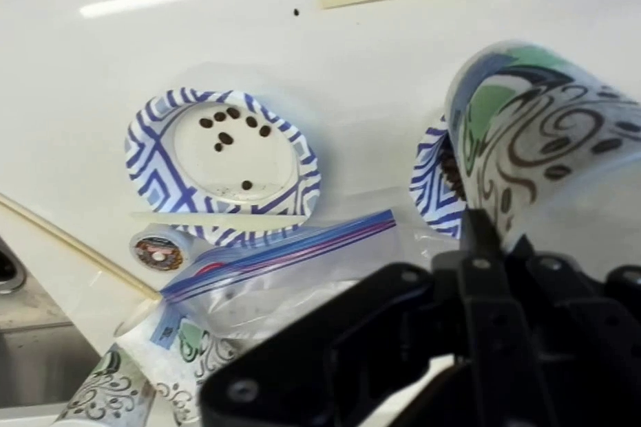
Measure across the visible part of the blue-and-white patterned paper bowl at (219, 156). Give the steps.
Real size ≈ 14.4 cm
Edges: (125, 148), (314, 153)
Size in pixels = √((314 − 125)² + (153 − 148)²) = 189 px
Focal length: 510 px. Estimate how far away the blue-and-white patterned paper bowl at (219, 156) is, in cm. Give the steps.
Distance = focal length × real size ÷ size in pixels = 510 × 14.4 ÷ 189 = 38.9 cm
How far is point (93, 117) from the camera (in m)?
0.41
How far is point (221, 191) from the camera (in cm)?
44.6
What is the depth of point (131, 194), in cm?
45.4
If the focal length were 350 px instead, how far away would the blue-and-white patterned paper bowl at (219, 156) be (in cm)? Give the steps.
Distance = focal length × real size ÷ size in pixels = 350 × 14.4 ÷ 189 = 26.7 cm
